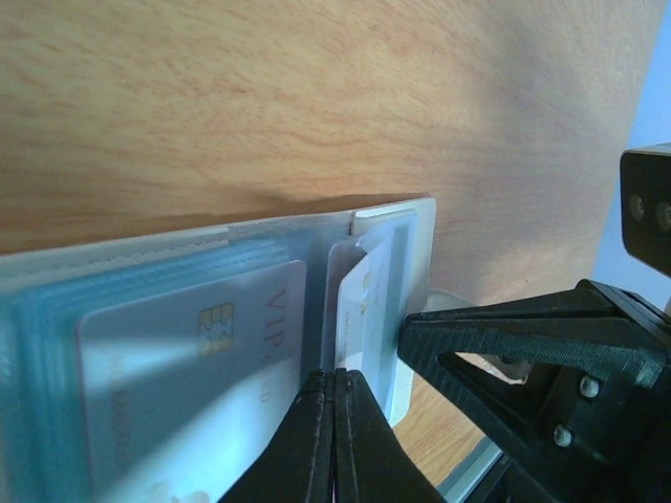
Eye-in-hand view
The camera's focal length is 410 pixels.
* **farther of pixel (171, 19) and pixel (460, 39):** pixel (460, 39)
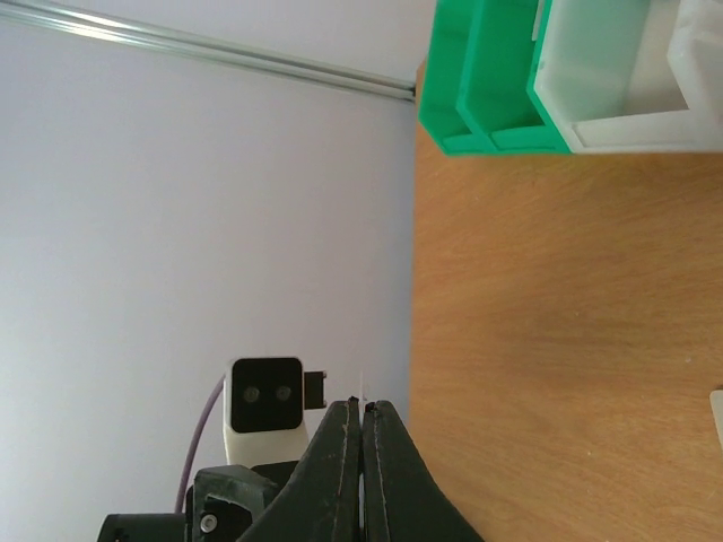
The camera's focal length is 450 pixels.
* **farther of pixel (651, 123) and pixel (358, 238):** pixel (358, 238)
